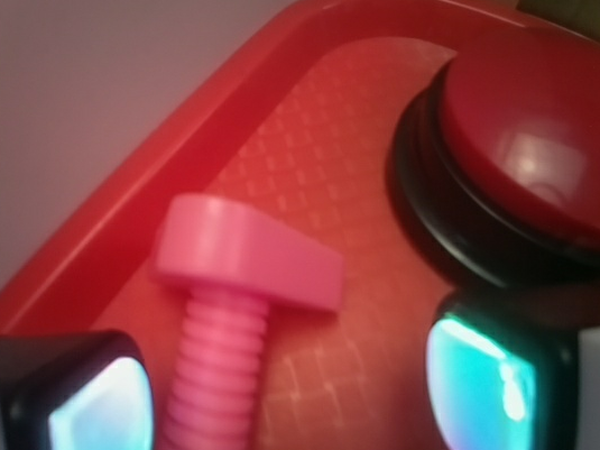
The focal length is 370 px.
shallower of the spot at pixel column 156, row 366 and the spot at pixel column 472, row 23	The spot at pixel column 156, row 366
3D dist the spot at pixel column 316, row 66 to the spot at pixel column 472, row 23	66 mm
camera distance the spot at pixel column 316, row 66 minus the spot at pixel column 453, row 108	53 mm
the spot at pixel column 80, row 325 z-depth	95 mm
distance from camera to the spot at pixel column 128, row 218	101 mm
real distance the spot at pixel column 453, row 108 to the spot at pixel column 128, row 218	90 mm
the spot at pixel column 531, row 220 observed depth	80 mm
